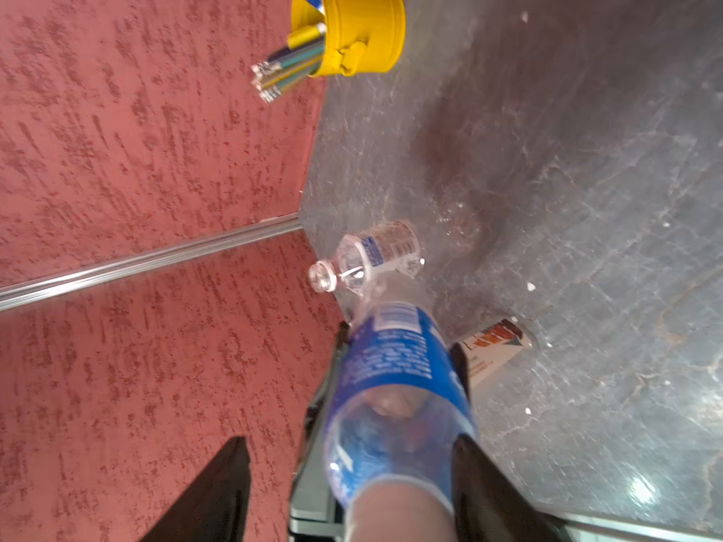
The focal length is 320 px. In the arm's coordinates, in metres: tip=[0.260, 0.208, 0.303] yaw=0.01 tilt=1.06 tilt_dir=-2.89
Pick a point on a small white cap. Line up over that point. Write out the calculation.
Small white cap: pixel (320, 274)
Going straight down, the gripper lands at: (390, 428)
Offset right in the image ≈ -0.192 m
Offset up in the image ≈ -0.098 m (measured in the arm's xy plane; from this camera angle, the point appears above the landing spot)
Image right, in the arm's axes = (cos(yaw), sin(yaw)) = (cos(0.01), sin(0.01)) = (1.000, 0.010)
Image up, in the arm's axes = (-sin(yaw), cos(yaw)) = (-0.010, 1.000)
Move = offset right · image right + offset up · image up = -0.192 · (1.000, 0.010) + (-0.098) · (-0.010, 1.000) = (-0.191, -0.100) m
Target = tip + move = (0.260, 0.208) + (-0.191, -0.100) = (0.069, 0.108) m
Length of the move = √((-0.191)² + (-0.100)²) = 0.216 m
Lined up already (within 0.02 m)? 0.216 ≥ 0.02, so no
